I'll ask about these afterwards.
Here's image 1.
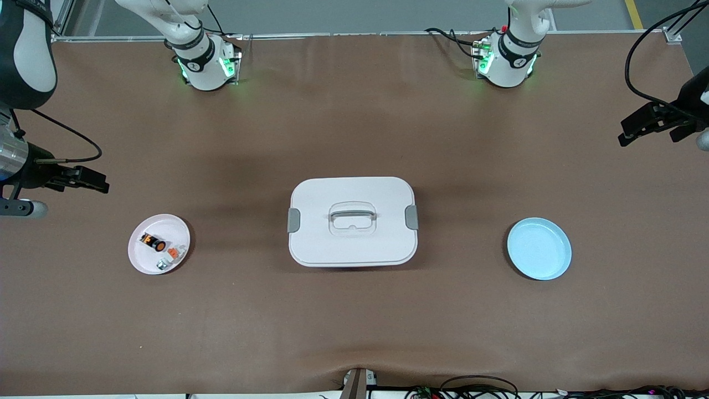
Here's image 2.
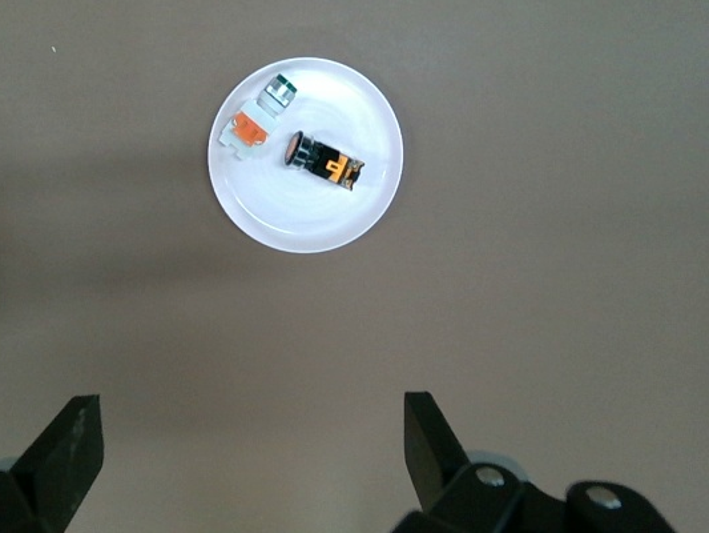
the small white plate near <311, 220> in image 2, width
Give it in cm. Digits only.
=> 18.6
